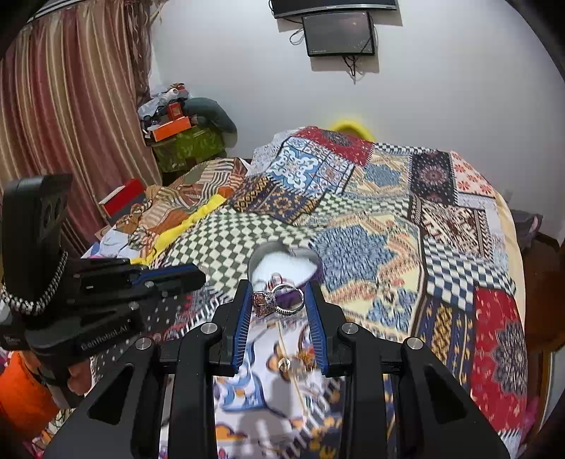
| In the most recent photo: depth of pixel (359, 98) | 104 centimetres. |
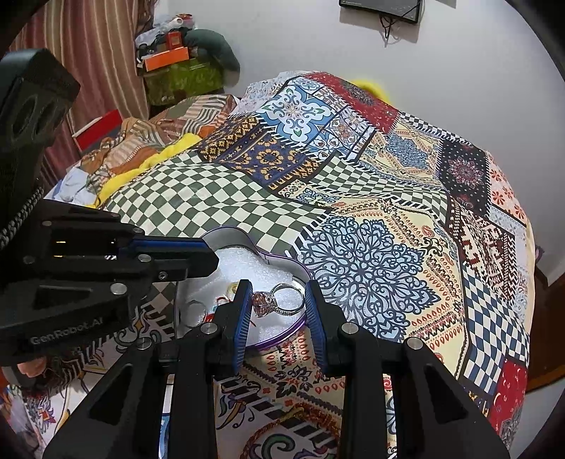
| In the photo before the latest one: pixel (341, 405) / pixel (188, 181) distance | 116 centimetres. |
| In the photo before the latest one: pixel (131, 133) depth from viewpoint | 136 centimetres. |
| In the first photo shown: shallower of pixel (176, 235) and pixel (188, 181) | Pixel (176, 235). |
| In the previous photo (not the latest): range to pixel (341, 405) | 13 centimetres. |
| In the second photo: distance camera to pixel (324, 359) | 7 centimetres. |
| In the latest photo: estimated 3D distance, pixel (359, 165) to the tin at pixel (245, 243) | 27 centimetres. |
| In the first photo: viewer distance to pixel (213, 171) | 106 centimetres. |
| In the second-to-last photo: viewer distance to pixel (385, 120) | 106 centimetres. |
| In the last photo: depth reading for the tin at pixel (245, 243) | 17 centimetres. |
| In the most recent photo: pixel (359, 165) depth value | 34 centimetres. |
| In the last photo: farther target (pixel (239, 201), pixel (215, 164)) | Pixel (215, 164). |
